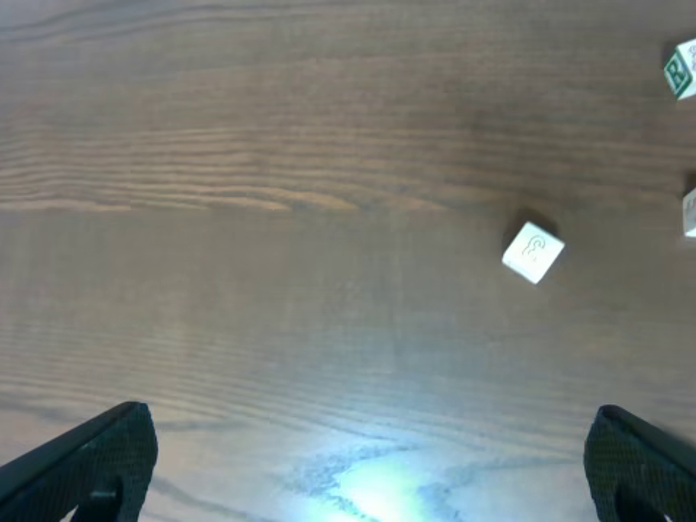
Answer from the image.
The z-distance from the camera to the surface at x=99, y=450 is 7.9 cm.
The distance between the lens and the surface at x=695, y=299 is 31.7 cm.
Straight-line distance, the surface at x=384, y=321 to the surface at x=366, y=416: 7.4 cm.
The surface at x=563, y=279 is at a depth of 34.2 cm.
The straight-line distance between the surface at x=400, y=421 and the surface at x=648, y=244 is 22.3 cm.
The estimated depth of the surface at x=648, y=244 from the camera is 33.2 cm.
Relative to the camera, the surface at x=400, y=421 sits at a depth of 35.3 cm.
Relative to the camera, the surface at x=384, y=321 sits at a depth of 37.0 cm.
